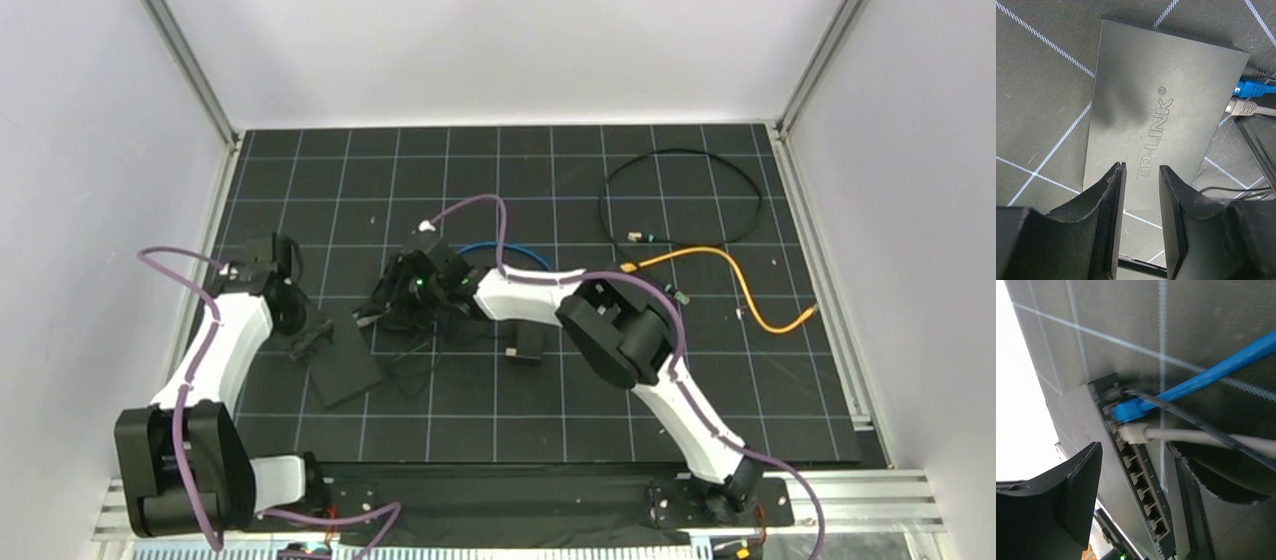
the thin black lead @ <1263, 74> distance to camera: 0.173 m
lateral gap from the gripper to the blue plug @ <1248, 89>: right by 0.084 m
claw tip to the grey plug @ <1242, 108> distance: 0.100 m
remaining gripper advance to the blue plug @ <1248, 89>: 0.063 m
